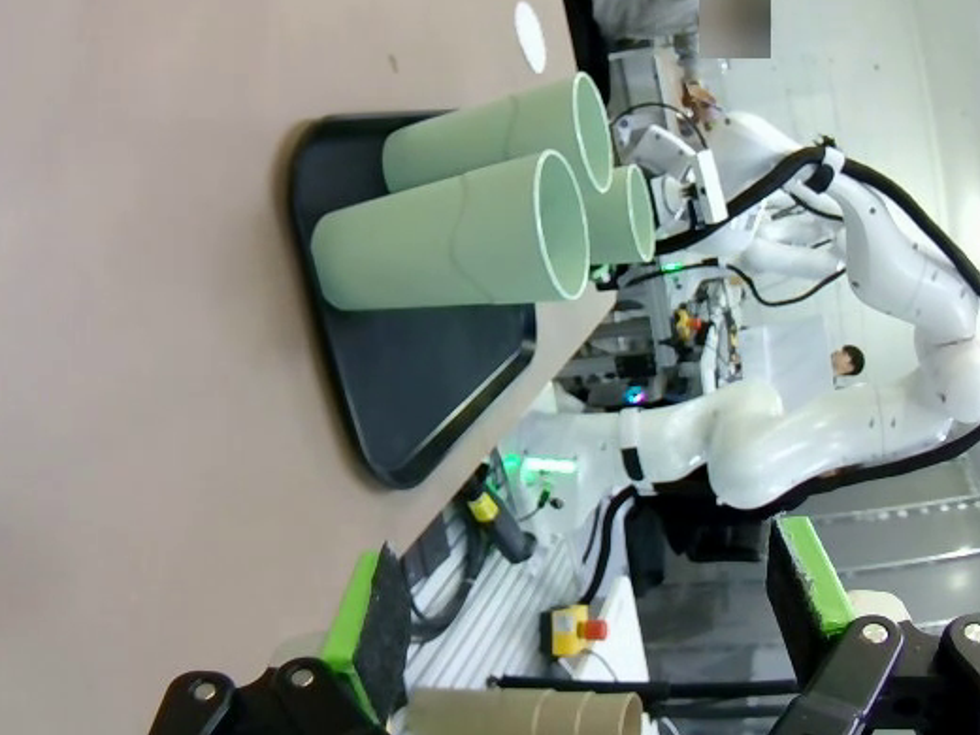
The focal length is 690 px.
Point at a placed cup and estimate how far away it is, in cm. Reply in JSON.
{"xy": [560, 115], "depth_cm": 43.6}
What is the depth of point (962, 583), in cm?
318.9
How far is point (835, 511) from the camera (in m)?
4.212
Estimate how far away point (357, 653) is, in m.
0.098
